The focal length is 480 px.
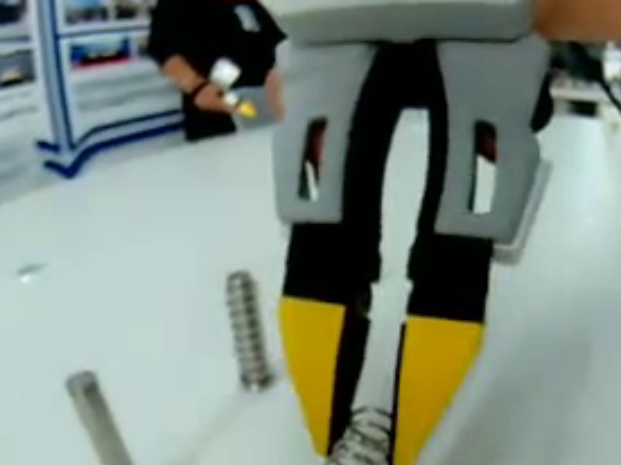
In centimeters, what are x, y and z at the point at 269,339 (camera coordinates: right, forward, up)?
(-2.3, 26.5, -6.0)

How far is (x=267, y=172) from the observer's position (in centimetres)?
75.4

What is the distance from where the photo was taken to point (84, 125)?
83.35 inches

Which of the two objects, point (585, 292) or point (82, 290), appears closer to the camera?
point (585, 292)

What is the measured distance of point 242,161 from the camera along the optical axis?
2.898 feet

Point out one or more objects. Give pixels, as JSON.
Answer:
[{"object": "person", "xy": [186, 39]}]

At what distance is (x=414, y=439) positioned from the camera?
0.118m

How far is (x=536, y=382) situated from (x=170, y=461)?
17.0cm

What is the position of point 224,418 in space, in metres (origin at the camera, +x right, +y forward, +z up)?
(-0.039, 0.201, -0.083)

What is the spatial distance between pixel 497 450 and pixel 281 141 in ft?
0.464

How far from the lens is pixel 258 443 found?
0.185m

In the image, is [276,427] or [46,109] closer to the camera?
[276,427]

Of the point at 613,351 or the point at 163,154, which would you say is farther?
the point at 163,154

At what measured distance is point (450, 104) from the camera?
0.421ft

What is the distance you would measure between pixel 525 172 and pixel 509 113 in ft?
0.057

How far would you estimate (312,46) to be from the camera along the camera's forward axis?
147 millimetres

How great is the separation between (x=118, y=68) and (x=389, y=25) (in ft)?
8.002

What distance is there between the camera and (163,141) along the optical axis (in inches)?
98.13
